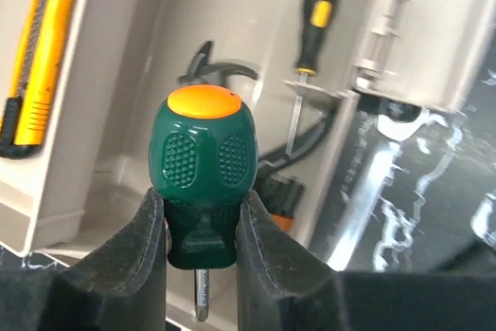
How far are the tips of the gripper jaws from the stubby screwdriver?
1: 2.6 centimetres 2: 3.8 centimetres
2
